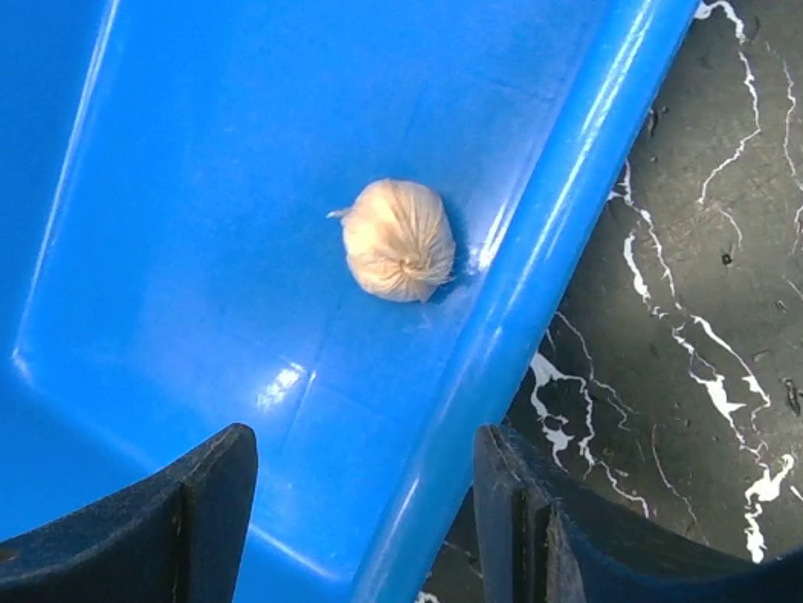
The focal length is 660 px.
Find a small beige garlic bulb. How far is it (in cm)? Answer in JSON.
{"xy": [396, 222], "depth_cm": 24.8}
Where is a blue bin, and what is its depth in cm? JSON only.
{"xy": [58, 164], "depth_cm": 34.4}
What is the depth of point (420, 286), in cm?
26.1
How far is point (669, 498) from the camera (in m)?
0.266
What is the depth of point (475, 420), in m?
0.163
